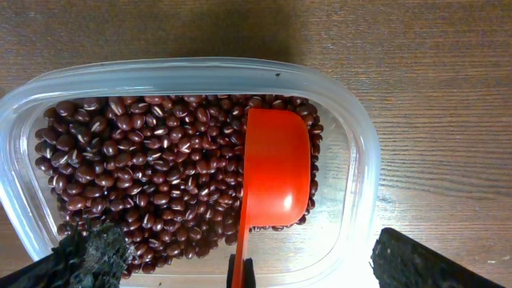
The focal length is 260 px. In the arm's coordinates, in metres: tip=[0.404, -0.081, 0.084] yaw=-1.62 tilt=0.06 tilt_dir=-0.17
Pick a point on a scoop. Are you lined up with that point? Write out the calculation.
Scoop: at (276, 162)
Where the gripper would land: (253, 206)
Error right in the picture ≈ 0.009 m
Error up in the picture ≈ 0.019 m
Picture right, in the arm's axes = (cos(yaw), sin(yaw)) = (cos(-1.62), sin(-1.62)) = (-0.049, -0.999)
Picture up, in the arm's axes = (-sin(yaw), cos(yaw)) = (0.999, -0.049)
Move = error right × picture right + error up × picture up = 0.009 × (-0.049, -0.999) + 0.019 × (0.999, -0.049) = (0.019, -0.010) m
Target = tip + move = (0.404, -0.081) + (0.019, -0.010) = (0.423, -0.091) m
Length of the move = √(0.019² + (-0.010)²) = 0.021 m
Lined up (within 0.02 m)? 0.021 ≥ 0.02, so no
